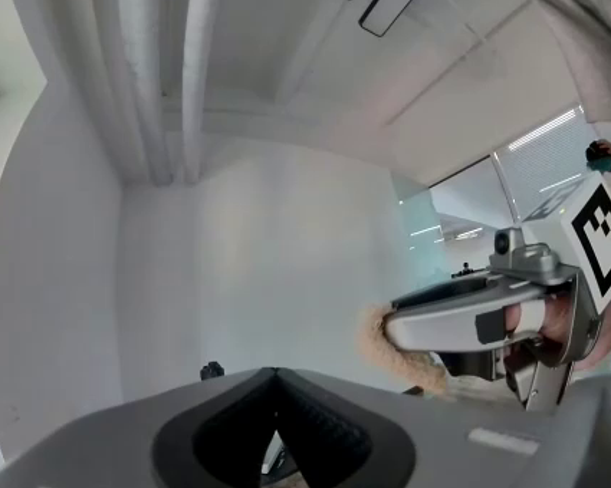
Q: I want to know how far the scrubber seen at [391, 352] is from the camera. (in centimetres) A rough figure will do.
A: 13 centimetres.
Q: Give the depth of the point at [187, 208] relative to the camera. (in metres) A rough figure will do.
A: 1.45 metres.
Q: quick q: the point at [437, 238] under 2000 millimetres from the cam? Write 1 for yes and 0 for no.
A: 0
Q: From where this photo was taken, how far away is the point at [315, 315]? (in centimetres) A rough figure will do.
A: 163 centimetres.
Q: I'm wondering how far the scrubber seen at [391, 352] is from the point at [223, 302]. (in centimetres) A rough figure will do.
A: 141 centimetres.
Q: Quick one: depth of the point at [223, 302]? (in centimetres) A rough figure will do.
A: 135 centimetres.
